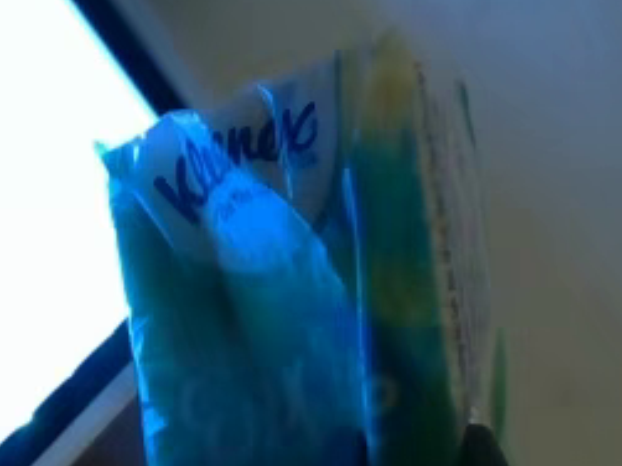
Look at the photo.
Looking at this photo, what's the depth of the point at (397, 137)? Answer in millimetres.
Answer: Depth: 85 mm.
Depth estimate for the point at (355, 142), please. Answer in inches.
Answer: The camera is 3.4 in from the point at (355, 142).
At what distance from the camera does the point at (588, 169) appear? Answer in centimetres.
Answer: 18.1 cm from the camera.
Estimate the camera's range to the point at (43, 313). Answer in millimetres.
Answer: I'd estimate 144 mm.
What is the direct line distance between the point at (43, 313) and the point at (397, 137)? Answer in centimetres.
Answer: Best guess: 8.3 cm.
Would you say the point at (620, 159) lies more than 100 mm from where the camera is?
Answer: Yes
